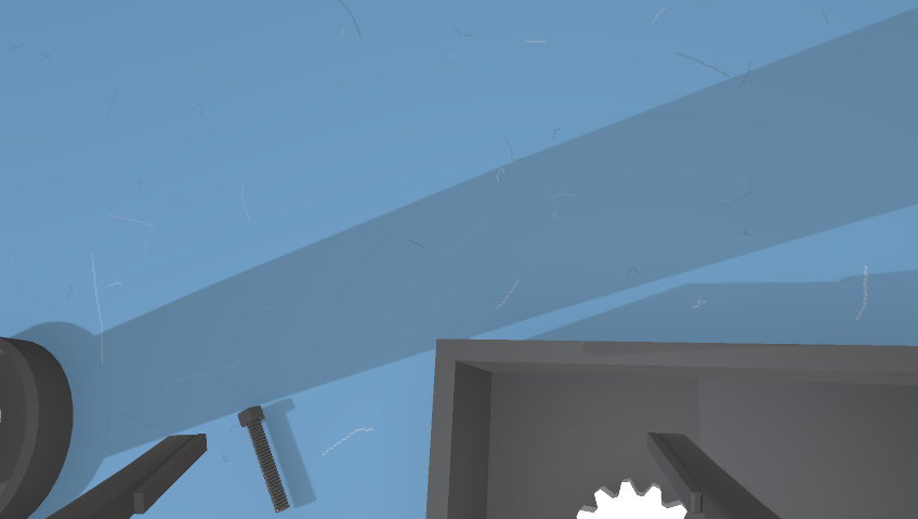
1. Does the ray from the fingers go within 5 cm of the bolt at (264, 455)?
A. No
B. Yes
A.
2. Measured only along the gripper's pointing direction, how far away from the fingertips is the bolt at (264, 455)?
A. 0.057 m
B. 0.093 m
B.
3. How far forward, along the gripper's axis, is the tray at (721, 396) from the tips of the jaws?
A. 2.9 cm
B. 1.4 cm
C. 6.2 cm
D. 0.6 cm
C.
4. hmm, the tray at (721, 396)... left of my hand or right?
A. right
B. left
A.
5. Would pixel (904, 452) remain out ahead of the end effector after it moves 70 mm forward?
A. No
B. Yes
A.
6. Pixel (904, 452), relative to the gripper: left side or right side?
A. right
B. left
A.
